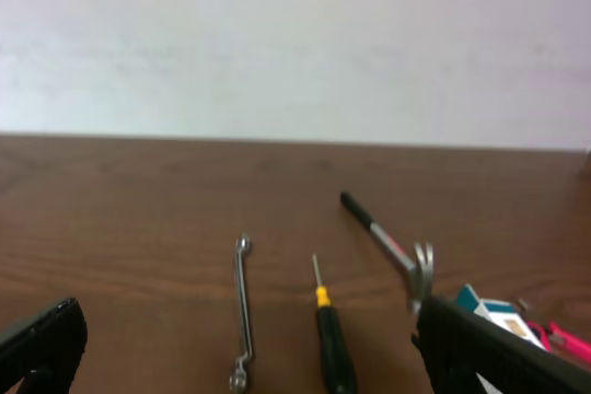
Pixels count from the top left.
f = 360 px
Would pulling the black-handled screwdriver near <336, 361> toward the wrench near <239, 378> mean dragging it to the right in the image? Answer in JSON. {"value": "no"}
Suppose something hits the black-handled screwdriver near <336, 361> on the side opposite the wrench near <239, 378>. Does the black-handled screwdriver near <336, 361> move right or left in the image? Answer in JSON. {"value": "left"}
